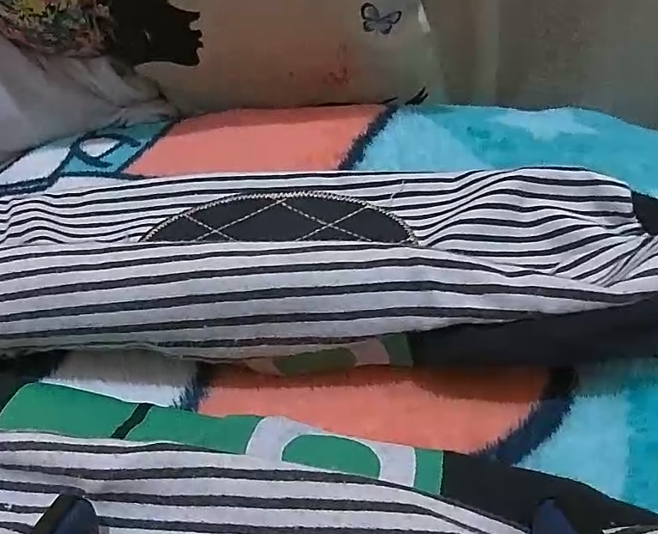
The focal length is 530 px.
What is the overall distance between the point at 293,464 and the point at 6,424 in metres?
0.086

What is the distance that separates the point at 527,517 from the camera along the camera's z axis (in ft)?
0.331

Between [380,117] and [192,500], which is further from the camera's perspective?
[380,117]

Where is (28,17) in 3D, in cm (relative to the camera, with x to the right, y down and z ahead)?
(-18.2, -16.3, 26.8)

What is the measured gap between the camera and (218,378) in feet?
0.491

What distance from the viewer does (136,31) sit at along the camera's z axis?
268 mm

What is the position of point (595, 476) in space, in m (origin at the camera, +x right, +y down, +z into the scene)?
(0.066, 0.049, 0.112)

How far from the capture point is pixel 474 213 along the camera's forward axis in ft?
0.616

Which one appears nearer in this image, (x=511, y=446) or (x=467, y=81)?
(x=511, y=446)

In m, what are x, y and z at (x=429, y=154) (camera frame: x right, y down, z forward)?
(0.047, -0.053, 0.243)

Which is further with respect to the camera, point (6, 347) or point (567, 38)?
point (567, 38)

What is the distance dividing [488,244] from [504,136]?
0.101 meters

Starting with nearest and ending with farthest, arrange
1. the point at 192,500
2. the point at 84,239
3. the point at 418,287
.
the point at 192,500 → the point at 418,287 → the point at 84,239

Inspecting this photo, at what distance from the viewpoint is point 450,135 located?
25.7 centimetres

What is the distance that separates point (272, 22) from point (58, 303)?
7.44 inches

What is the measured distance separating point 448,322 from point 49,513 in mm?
103

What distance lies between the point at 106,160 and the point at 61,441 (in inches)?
8.39

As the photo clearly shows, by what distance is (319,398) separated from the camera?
0.141 m

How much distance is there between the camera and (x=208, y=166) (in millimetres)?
256

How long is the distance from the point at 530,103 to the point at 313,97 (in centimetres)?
13.5

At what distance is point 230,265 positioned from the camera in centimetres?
14.1

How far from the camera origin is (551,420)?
0.418ft

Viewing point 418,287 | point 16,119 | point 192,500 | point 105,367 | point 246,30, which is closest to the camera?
point 192,500
